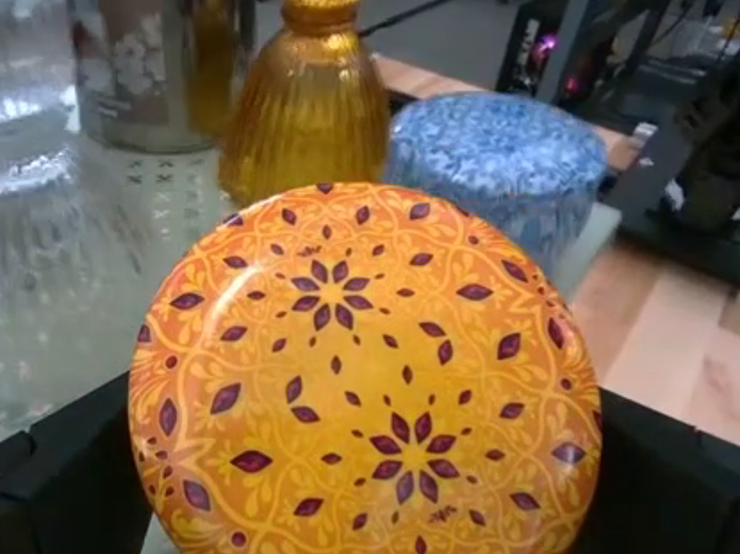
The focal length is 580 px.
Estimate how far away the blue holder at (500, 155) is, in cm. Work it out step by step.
Physical size ≈ 6.1 cm
Edges: (407, 105), (589, 211)
Size in the image = √((589 - 407)² + (211 - 105)²) = 211 px
Distance = focal length × physical size / size in the image = 580 × 6.1 / 211 = 16.8 cm
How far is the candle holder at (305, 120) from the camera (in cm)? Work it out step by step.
Physical size ≈ 4.6 cm
Edges: (245, 83), (380, 83)
Size in the image = 380 - 245 = 135 px
Distance = focal length × physical size / size in the image = 580 × 4.6 / 135 = 19.8 cm
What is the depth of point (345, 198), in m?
0.082
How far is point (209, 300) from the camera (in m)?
0.075
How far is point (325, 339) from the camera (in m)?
0.072
